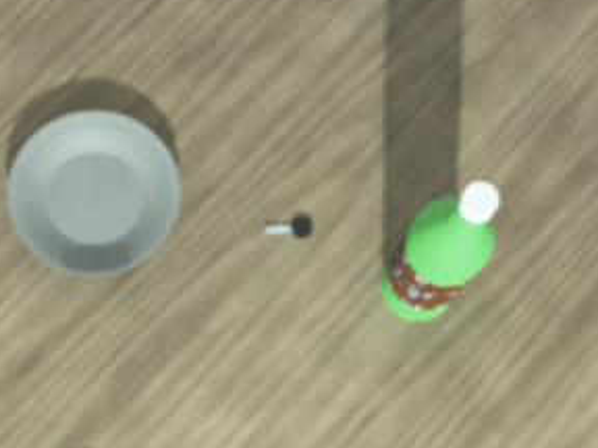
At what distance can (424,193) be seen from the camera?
5.253 feet

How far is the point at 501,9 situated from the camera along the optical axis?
1.670 m

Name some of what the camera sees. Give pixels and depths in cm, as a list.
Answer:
- bottle [441, 254]: 136.5 cm

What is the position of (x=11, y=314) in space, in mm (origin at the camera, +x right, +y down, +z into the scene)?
(-300, 94, 1519)

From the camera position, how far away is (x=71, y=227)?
1.548 meters

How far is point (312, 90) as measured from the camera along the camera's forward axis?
1.622 meters

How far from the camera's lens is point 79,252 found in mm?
1537

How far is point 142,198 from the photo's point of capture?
1.565 metres

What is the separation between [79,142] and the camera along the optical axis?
1571 mm

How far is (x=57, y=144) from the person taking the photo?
61.55 inches
